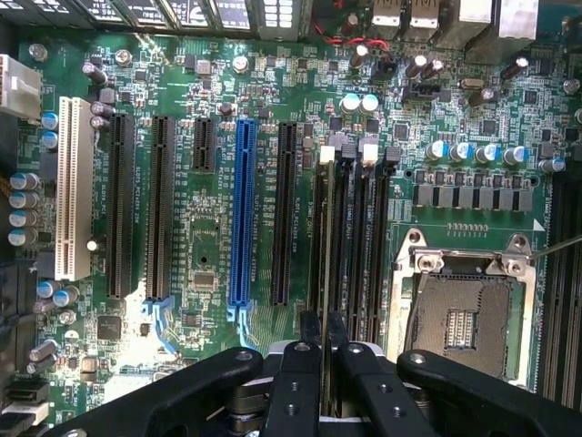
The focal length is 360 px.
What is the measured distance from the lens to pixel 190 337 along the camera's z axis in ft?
0.599

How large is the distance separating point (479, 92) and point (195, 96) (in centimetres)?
14.0

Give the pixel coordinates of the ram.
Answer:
(326, 238)

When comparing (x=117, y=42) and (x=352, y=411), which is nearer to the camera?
(x=352, y=411)

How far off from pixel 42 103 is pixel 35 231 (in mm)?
64

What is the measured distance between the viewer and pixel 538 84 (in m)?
0.183

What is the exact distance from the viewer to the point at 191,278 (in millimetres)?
182

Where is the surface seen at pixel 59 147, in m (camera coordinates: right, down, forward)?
(-0.105, -0.035, 0.162)

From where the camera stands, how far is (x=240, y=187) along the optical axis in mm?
173

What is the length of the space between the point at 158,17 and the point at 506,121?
180mm

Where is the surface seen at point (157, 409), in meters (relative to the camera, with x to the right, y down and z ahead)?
(-0.029, 0.041, 0.078)

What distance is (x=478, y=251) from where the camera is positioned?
0.602 feet

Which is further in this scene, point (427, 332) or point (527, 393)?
point (427, 332)

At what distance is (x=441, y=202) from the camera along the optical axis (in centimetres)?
17.9

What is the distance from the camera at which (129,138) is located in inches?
6.79

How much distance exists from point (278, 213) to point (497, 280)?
0.119m

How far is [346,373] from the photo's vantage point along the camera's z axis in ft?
0.326

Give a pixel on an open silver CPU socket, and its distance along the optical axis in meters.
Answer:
(464,314), 0.185 meters
